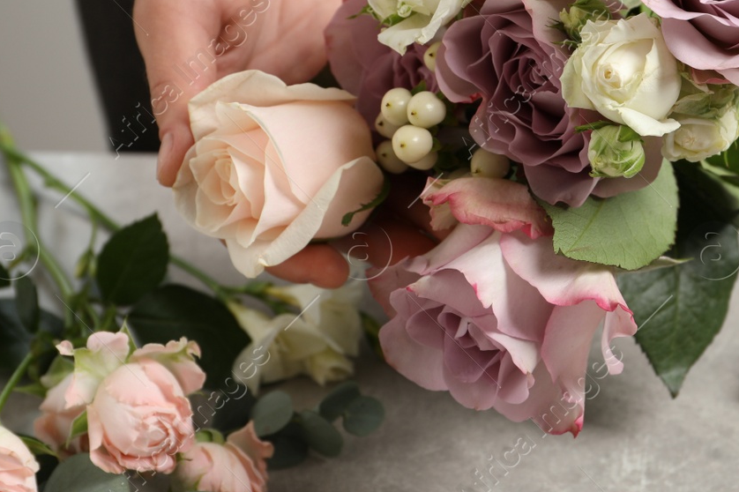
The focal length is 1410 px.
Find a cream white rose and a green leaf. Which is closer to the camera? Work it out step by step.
Cream white rose: pixel (274, 167), depth ≈ 41.8 cm
Green leaf: pixel (691, 281), depth ≈ 47.1 cm
Compare the depths: 41.8 < 47.1
Answer: cream white rose
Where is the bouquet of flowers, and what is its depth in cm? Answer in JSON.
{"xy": [548, 98], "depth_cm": 39.7}
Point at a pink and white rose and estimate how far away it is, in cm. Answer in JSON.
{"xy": [498, 309], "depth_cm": 40.3}
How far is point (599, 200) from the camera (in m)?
0.417
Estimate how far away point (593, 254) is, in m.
0.406
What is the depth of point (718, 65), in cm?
36.6
